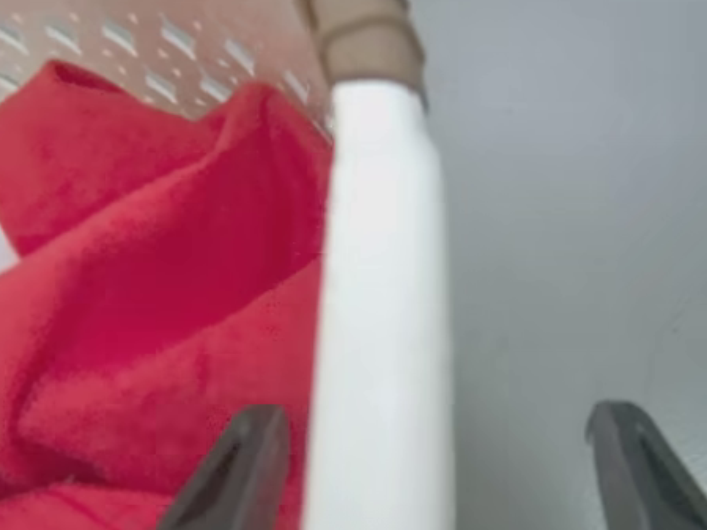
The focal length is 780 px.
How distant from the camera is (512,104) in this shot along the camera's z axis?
217 millimetres

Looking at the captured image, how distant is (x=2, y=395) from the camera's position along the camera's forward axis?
121 mm

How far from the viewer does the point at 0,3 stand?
0.198 meters

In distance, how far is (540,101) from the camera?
215 millimetres
